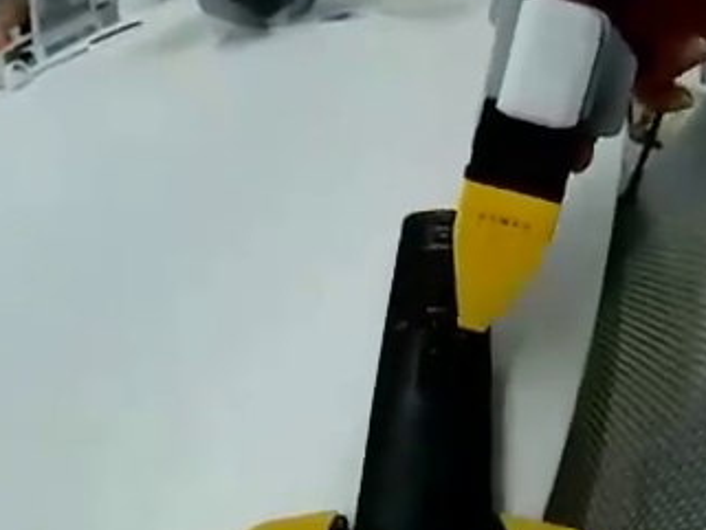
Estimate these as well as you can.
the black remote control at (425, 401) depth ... 13.4cm
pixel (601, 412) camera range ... 15.8cm
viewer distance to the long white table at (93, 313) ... 20.6cm
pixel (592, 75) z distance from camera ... 9.4cm
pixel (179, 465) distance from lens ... 14.5cm
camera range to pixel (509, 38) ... 9.9cm
